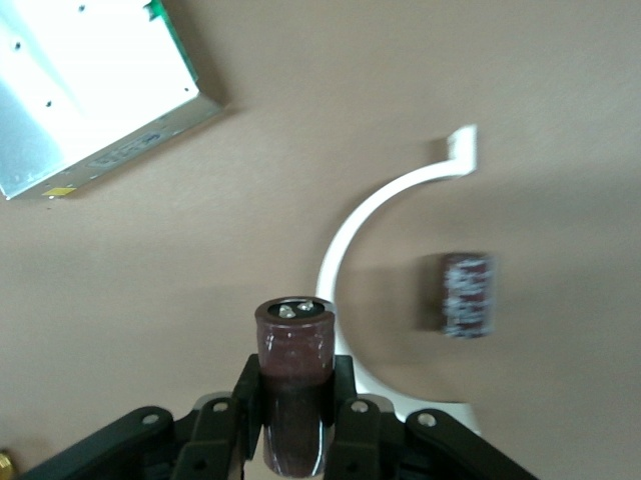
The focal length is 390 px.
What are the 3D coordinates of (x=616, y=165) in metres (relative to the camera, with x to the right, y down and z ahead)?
(0.174, -0.047, 0.228)

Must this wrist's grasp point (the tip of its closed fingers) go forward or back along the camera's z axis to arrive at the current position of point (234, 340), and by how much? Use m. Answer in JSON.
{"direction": "forward", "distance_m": 0.097}

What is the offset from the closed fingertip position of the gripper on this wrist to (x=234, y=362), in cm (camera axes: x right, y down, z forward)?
(-5.0, 1.8, 9.9)

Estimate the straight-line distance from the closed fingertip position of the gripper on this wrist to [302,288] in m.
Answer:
0.095

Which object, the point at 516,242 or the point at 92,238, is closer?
the point at 516,242

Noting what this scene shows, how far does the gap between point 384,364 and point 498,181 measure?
0.449 ft

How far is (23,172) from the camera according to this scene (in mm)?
218

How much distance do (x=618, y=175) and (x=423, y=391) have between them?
0.588 ft

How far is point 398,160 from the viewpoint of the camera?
0.778ft

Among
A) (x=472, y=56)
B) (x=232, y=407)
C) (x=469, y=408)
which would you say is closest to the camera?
(x=232, y=407)

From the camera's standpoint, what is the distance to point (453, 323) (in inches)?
8.69

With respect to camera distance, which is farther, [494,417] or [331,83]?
[494,417]

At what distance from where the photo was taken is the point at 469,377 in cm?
25.4

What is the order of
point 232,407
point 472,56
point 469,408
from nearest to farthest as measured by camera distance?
point 232,407, point 472,56, point 469,408

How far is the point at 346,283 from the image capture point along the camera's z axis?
0.250m

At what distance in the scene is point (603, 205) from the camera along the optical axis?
232mm

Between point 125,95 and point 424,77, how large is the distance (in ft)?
0.553

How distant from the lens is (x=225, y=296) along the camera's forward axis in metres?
0.258

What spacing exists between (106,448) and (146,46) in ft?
0.628

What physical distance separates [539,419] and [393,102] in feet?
0.743

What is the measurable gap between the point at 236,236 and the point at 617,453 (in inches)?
11.31

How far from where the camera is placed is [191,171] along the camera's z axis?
0.813 ft

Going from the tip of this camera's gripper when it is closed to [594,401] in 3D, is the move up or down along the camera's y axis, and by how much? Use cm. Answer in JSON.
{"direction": "down", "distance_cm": 4.0}

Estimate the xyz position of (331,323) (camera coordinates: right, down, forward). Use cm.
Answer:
(0.3, 2.8, 13.6)

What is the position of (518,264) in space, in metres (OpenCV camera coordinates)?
(0.121, 0.013, 0.241)

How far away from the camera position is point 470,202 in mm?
238
